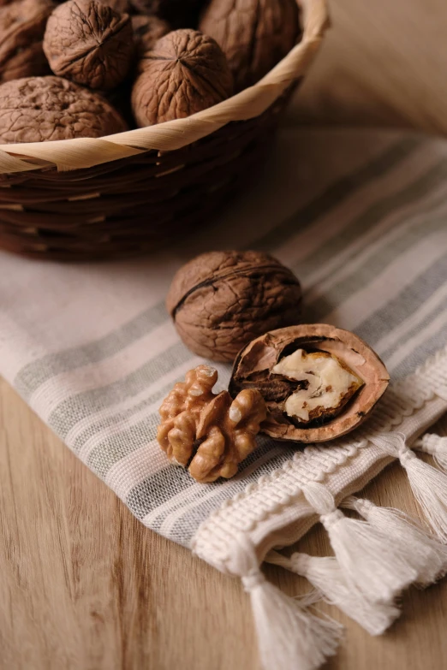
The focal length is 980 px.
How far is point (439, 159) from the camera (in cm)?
36.1
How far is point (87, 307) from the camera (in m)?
0.313
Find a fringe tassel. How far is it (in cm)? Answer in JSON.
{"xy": [337, 589], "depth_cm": 24.3}
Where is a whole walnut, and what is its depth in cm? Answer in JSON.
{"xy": [231, 301], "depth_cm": 28.2}
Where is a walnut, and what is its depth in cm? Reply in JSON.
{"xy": [312, 380], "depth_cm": 26.8}
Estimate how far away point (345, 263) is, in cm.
32.6
